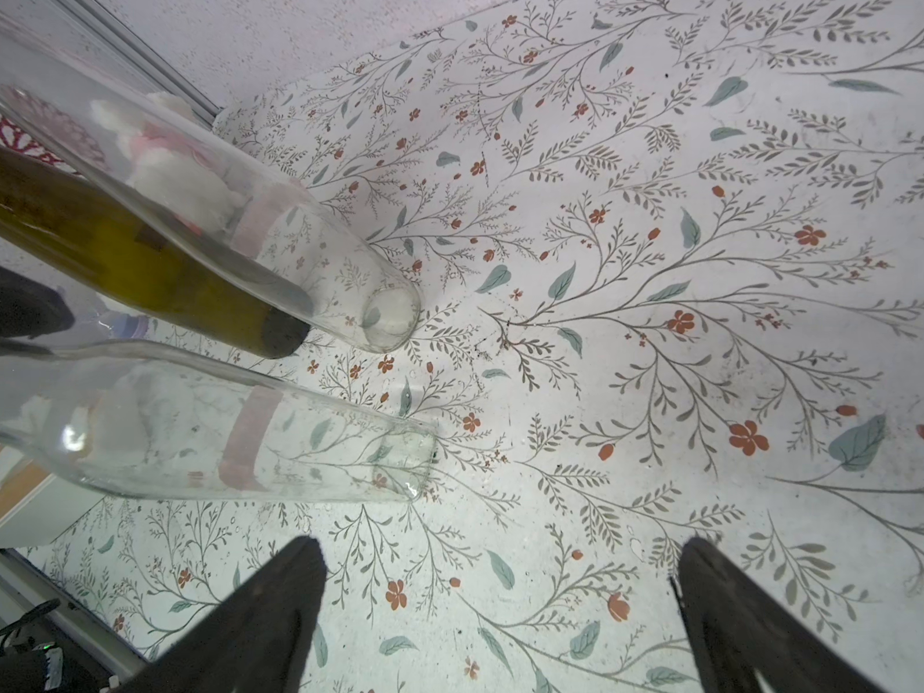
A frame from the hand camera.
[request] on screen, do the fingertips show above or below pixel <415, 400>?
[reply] below
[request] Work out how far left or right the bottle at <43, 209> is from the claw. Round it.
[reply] 12 inches to the left
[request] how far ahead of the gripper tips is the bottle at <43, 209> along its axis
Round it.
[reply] 8 inches
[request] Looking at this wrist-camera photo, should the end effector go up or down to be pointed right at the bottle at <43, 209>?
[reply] up
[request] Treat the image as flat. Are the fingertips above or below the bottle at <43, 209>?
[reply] below
